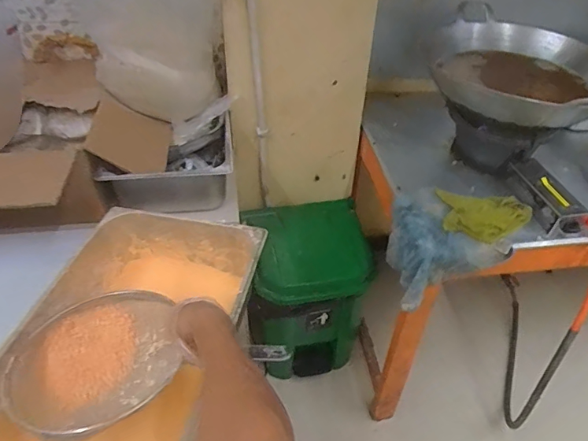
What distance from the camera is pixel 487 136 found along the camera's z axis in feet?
4.282

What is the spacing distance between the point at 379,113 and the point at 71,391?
134.4 centimetres

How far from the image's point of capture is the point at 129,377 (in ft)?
2.250

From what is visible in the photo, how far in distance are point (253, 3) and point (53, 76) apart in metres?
0.595

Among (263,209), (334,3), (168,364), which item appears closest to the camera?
(168,364)

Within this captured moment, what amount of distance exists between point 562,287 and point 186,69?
6.084 feet

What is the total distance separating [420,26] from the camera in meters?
1.583

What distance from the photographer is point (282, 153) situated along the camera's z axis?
1.533 m

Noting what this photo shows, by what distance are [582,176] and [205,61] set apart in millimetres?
1187

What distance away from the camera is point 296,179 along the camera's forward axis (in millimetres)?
1619

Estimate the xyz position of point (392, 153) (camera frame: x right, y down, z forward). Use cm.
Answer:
(33.3, -22.5, 153.0)

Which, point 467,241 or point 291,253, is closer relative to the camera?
point 467,241

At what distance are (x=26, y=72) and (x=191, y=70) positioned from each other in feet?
1.421

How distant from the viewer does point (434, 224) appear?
117.7 centimetres

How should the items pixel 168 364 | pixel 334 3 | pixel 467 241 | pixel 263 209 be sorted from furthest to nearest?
pixel 263 209 → pixel 334 3 → pixel 467 241 → pixel 168 364

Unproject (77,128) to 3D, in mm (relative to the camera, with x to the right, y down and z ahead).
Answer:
(-629, -267, 1361)

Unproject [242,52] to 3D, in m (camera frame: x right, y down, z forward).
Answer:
(-0.140, -0.462, 1.264)

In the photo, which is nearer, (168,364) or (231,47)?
(168,364)

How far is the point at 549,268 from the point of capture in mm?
1159

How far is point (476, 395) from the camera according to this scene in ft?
5.438

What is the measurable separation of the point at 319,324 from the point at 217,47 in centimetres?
93.2

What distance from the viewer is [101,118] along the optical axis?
1.445 metres

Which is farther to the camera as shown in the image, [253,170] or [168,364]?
[253,170]
